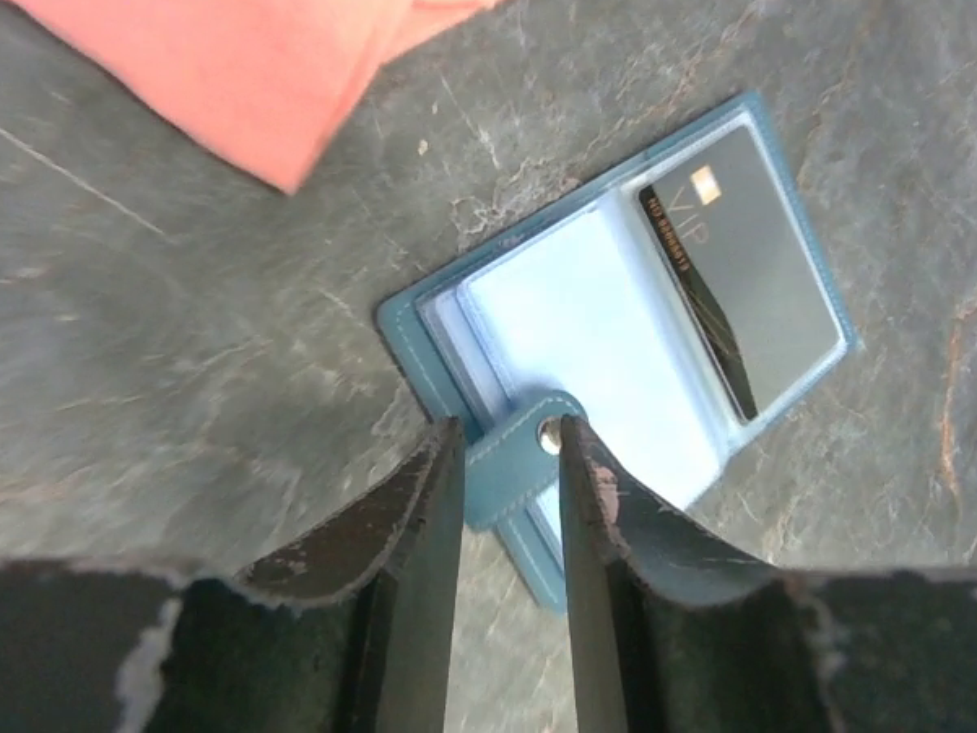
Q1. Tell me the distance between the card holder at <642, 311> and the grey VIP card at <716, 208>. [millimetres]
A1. 46 mm

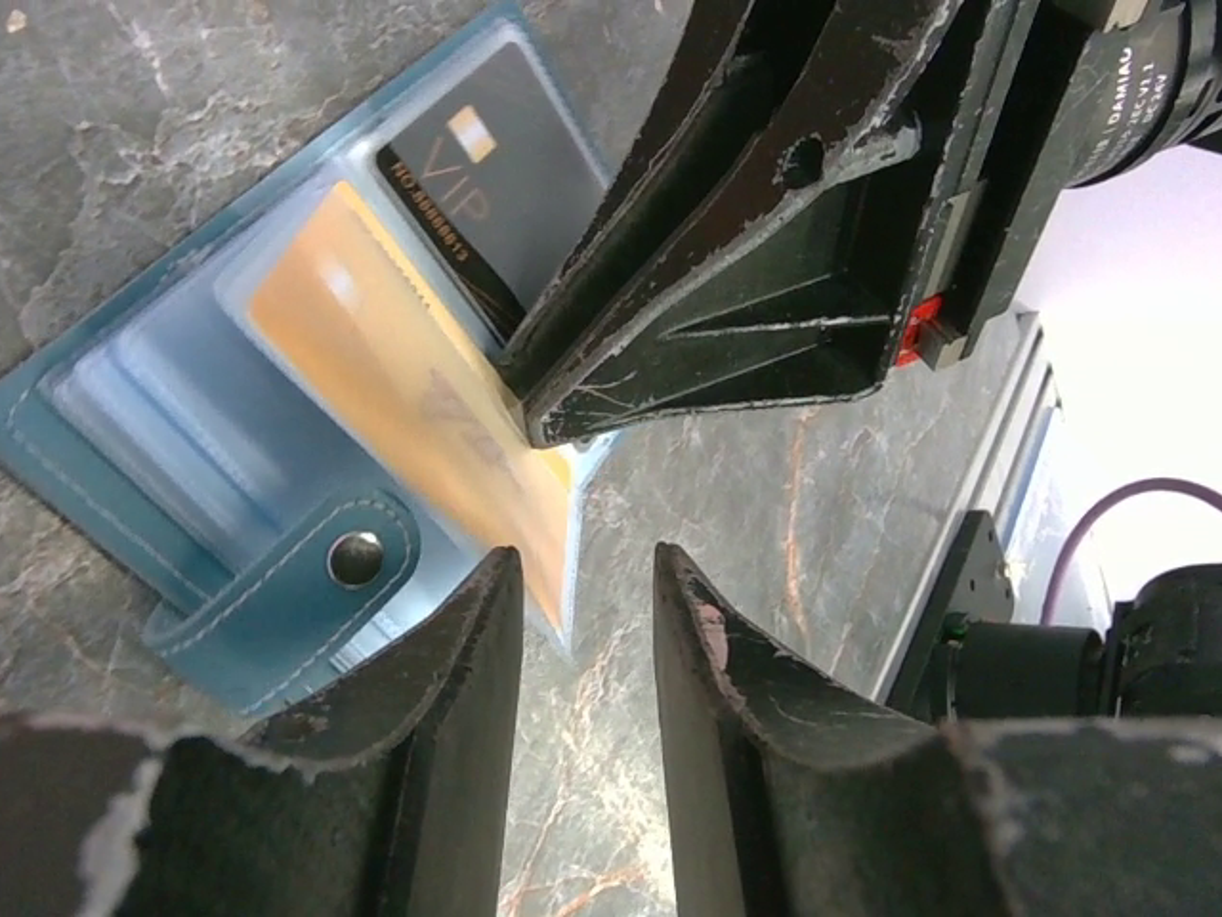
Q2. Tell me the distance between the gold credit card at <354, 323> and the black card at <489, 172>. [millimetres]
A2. 67 mm

